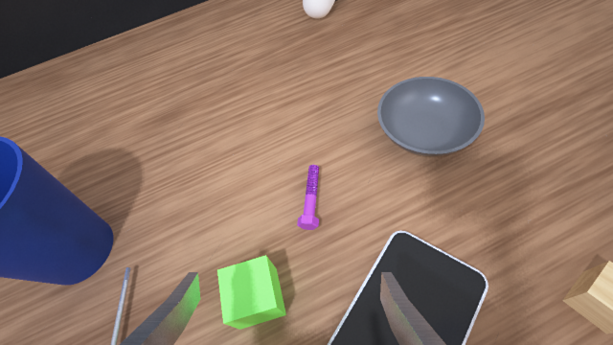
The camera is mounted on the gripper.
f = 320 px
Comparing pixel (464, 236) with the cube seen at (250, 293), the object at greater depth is pixel (464, 236).
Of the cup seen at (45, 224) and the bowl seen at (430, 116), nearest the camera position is the cup.
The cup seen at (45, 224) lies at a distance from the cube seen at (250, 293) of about 14.5 cm.
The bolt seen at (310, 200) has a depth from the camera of 27.4 cm.
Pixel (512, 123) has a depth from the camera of 30.4 cm.
